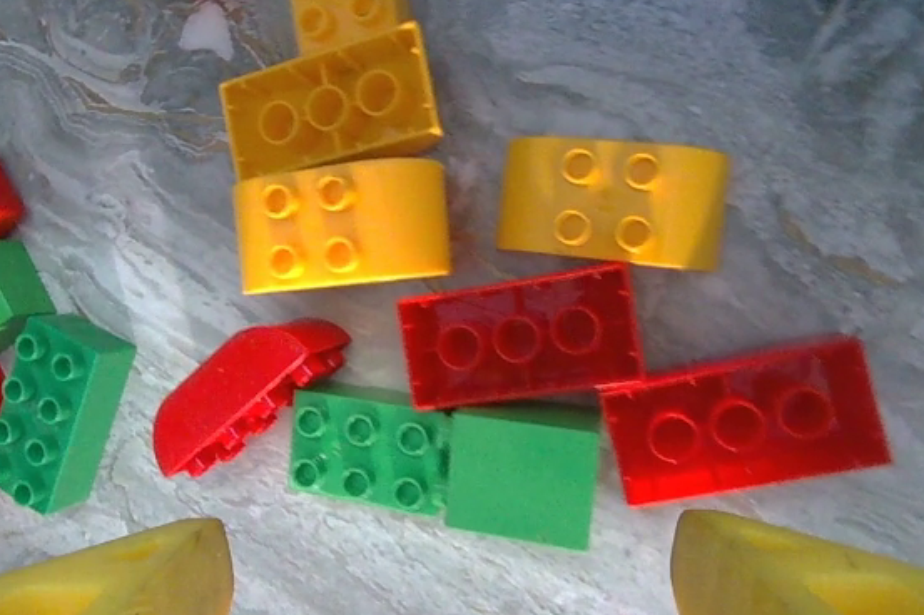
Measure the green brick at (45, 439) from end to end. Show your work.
True size ≈ 6.6 cm
Endpoints: (24, 505), (84, 319)
Size in the image = √((84 − 24)² + (505 − 319)²) = 195 px
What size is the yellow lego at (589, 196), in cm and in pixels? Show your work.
True size ≈ 6.1 cm
Endpoints: (503, 187), (723, 212)
Size in the image = √((723 − 503)² + (212 − 187)²) = 221 px
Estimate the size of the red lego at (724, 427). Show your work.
True size ≈ 6.3 cm
Endpoints: (615, 450), (873, 398)
Size in the image = √((873 − 615)² + (450 − 398)²) = 263 px
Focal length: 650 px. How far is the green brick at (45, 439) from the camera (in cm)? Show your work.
Distance from the camera = focal length × true size ÷ size in the image = 650 × 6.6 ÷ 195 = 22.0 cm
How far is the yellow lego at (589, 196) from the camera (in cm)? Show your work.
Distance from the camera = focal length × true size ÷ size in the image = 650 × 6.1 ÷ 221 = 17.9 cm
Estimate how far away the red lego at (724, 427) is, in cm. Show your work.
Distance from the camera = focal length × true size ÷ size in the image = 650 × 6.3 ÷ 263 = 15.6 cm
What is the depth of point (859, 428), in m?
0.157
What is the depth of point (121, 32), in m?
0.231
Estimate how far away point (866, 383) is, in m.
0.156
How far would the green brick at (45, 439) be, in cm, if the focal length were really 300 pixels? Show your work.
Distance from the camera = focal length × true size ÷ size in the image = 300 × 6.6 ÷ 195 = 10.2 cm
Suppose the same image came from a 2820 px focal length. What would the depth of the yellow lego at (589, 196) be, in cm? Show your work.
Distance from the camera = focal length × true size ÷ size in the image = 2820 × 6.1 ÷ 221 = 77.8 cm
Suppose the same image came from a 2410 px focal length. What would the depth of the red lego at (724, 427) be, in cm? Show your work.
Distance from the camera = focal length × true size ÷ size in the image = 2410 × 6.3 ÷ 263 = 57.7 cm
